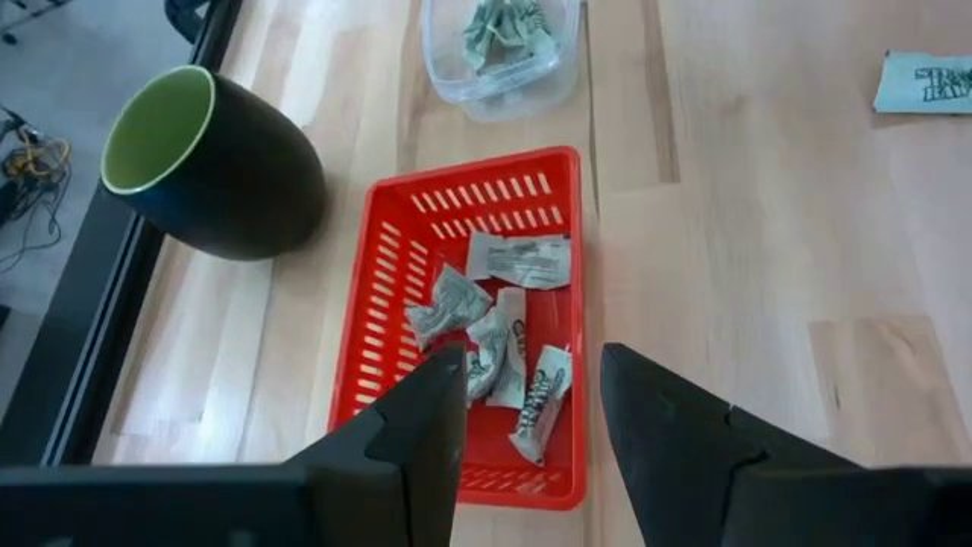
Q1. Is the target, the basket seen at x=380, y=304, left or right of where the fingers are?
A1. left

Q2. In this image, how far are the gripper's fingertips from the cup seen at x=213, y=160 (inches)? Round it.
A2. 9 inches

Q3. How far must the jaws travel forward to reach the level of the basket seen at x=380, y=304 (inches)? Round it.
A3. 5 inches

